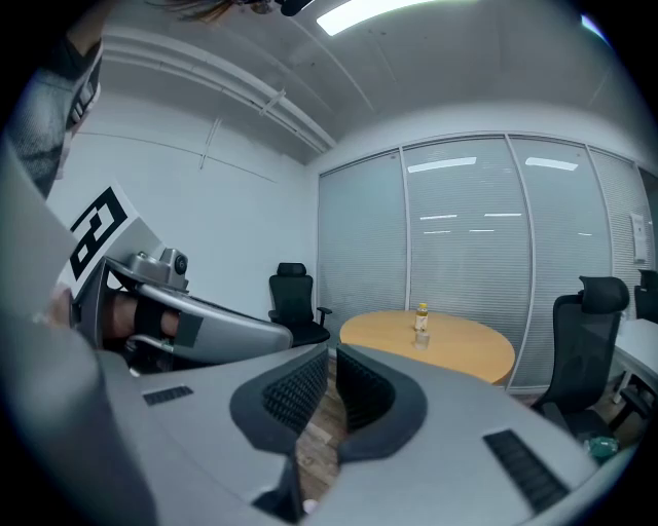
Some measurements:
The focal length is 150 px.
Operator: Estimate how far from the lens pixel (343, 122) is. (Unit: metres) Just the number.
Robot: 1.66
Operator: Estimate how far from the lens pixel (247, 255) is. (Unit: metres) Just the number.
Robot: 1.45
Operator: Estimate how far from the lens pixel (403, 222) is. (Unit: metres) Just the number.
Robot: 1.34
